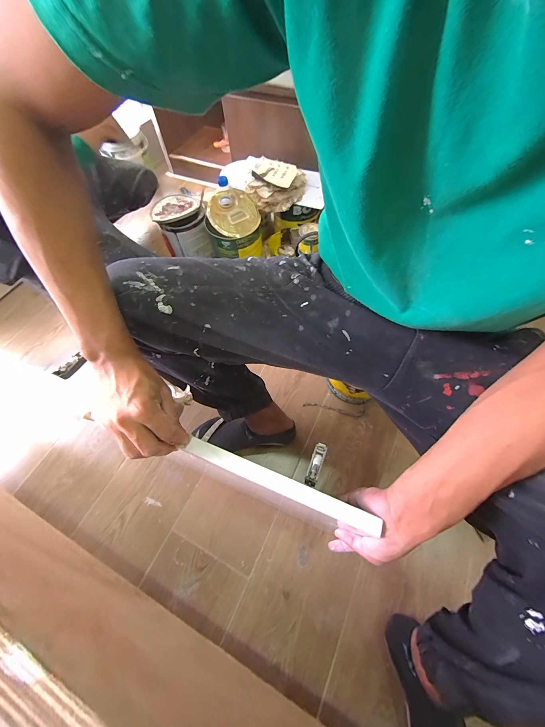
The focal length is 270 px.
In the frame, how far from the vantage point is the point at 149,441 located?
309 millimetres

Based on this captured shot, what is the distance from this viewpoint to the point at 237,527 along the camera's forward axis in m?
0.599

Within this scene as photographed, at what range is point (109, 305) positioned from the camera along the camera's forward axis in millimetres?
305

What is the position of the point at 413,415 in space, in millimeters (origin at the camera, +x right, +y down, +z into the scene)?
(178, 66, 337)

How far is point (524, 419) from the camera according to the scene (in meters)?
0.245

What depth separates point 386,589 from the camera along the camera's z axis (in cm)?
53.0

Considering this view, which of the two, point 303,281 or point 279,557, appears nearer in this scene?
point 303,281

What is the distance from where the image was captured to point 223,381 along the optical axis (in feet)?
1.559

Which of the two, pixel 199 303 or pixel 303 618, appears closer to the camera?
pixel 199 303

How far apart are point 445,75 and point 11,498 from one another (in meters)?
0.723

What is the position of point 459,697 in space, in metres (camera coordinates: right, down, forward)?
(0.234, 0.419, 0.335)

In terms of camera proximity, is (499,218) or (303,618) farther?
(303,618)

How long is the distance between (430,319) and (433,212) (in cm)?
10.9

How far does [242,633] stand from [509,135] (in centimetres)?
76.4

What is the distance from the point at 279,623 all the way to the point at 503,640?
383 mm

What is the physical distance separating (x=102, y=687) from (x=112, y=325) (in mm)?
331

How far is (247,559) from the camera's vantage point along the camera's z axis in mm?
568

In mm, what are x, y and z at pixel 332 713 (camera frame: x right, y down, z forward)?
(102, 592, 452)

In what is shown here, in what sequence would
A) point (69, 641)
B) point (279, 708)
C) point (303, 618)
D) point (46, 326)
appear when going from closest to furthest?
point (69, 641)
point (279, 708)
point (303, 618)
point (46, 326)

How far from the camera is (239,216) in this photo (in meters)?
0.773

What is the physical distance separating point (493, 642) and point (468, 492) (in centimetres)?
19.7

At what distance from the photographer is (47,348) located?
0.824 m

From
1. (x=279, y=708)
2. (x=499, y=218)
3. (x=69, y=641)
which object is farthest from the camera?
(x=279, y=708)
